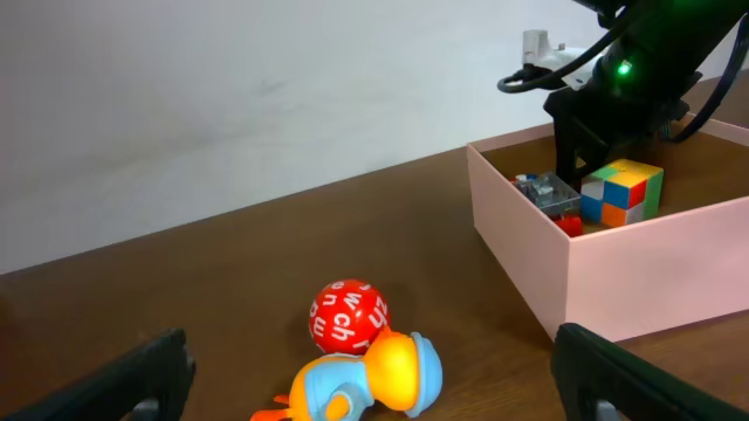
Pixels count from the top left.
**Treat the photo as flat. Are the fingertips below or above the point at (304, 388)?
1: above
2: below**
1

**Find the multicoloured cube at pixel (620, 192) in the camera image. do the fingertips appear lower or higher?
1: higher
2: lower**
2

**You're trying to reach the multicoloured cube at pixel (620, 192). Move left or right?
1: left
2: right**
2

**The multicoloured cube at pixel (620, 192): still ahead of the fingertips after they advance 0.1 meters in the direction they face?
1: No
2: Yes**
2

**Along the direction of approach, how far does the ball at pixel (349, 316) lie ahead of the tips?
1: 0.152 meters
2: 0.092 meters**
1

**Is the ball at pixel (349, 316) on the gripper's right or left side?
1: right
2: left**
2

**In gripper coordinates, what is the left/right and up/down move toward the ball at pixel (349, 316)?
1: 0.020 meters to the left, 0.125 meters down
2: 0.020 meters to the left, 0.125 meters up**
1

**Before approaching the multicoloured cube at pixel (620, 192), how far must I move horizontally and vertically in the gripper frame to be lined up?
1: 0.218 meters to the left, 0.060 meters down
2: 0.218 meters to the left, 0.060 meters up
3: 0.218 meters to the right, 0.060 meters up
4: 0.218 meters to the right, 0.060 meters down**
4

